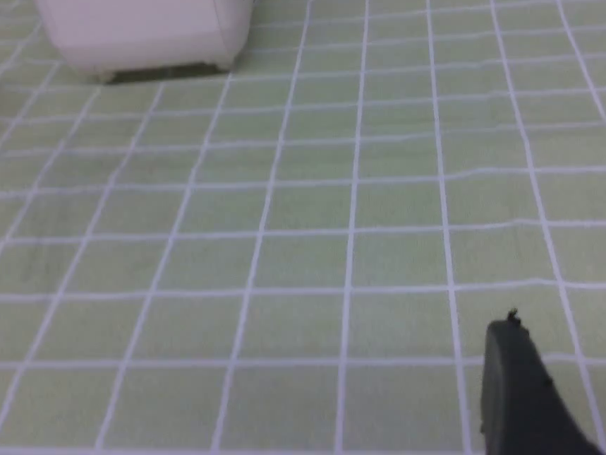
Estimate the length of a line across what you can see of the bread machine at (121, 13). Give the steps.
Physical size ~ 13.7 cm
Edge pixels: (40, 13), (252, 13)
Size in the image = 252 - 40 = 212 px
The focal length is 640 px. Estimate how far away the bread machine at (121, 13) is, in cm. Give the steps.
Distance from the camera = focal length * physical size / size in the image = 640 * 13.7 / 212 = 41.4 cm
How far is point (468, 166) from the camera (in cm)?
35.6
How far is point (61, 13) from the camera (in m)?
0.415
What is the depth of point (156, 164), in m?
0.395
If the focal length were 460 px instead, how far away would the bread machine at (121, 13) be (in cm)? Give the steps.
Distance from the camera = focal length * physical size / size in the image = 460 * 13.7 / 212 = 29.7 cm
